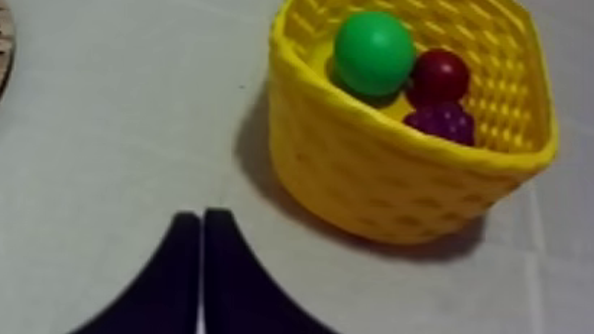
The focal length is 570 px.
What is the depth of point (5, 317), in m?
0.256
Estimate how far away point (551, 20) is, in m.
0.615
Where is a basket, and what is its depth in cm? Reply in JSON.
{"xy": [392, 182], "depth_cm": 28.0}
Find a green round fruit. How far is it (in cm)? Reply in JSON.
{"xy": [375, 54], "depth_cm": 40.0}
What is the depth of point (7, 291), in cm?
26.7
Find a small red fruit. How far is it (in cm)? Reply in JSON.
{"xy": [438, 74], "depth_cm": 41.3}
